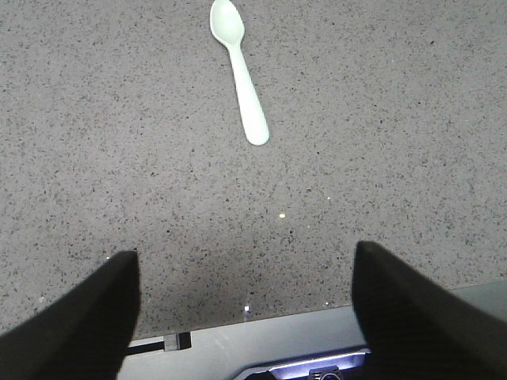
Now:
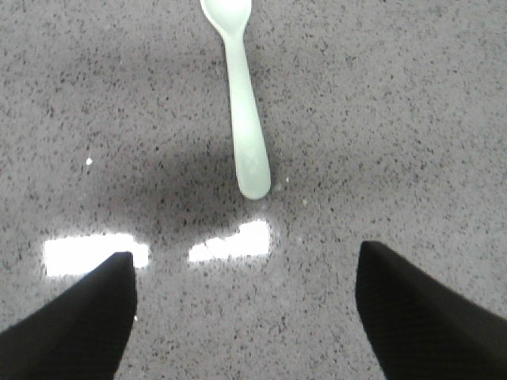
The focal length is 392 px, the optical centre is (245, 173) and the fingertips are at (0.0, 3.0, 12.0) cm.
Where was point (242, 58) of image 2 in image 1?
[241, 60]
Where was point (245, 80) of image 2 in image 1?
[244, 73]
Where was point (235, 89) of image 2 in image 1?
[238, 75]
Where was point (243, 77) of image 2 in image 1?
[243, 72]
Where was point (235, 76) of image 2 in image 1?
[237, 71]
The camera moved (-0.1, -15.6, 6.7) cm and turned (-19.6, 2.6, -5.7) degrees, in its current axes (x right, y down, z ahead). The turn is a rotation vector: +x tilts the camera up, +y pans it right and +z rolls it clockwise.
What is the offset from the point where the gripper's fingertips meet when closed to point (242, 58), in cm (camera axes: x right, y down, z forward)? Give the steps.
Same point in image 1: (241, 60)
Lens distortion: small
With the camera's turn undone = (241, 60) rotated by (19.6, -2.6, 5.7) degrees = (242, -109)
Shift in y = -109 - 58 = -167 px
Pixels from centre = -109 - 173 = -282 px
Depth = (focal length · move down - pixels from centre · move ahead) / shift = (392 · (-15.6) - (-282) · 6.7) / (-167) = (-6115.2 - (-1889.4)) / (-167) = -4225.8 / (-167) = 25.3 cm
Right of the camera = (x - centre x) · depth / focal length = (242 - 245) · 25.3 / 392 = -0.2 cm
Down from the camera = (y - centre y) · depth / focal length = (58 - 173) · 25.3 / 392 = -7.4 cm
Offset = (right, down, depth) - fingertips = (-0.2, -7.4, 25.3) - (0.0, 3.0, 12.0) = (-0.2, -10.4, 13.3) cm
Between the fingers? no
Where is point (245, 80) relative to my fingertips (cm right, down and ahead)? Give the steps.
Same point in image 1: (244, 73)
Lens distortion: small
With the camera's turn undone = (244, 73) rotated by (19.6, -2.6, 5.7) degrees = (243, -91)
Shift in y = -91 - 80 = -171 px
Pixels from centre = -91 - 173 = -264 px
Depth = (focal length · move down - pixels from centre · move ahead) / shift = (392 · (-15.6) - (-264) · 6.7) / (-171) = (-6115.2 - (-1768.8)) / (-171) = -4346.4 / (-171) = 25.4 cm
Right of the camera = (x - centre x) · depth / focal length = (245 - 245) · 25.4 / 392 = 0.0 cm
Down from the camera = (y - centre y) · depth / focal length = (80 - 173) · 25.4 / 392 = -6.0 cm
Offset = (right, down, depth) - fingertips = (0.0, -6.0, 25.4) - (0.0, 3.0, 12.0) = (0.0, -9.0, 13.4) cm
Between the fingers? no
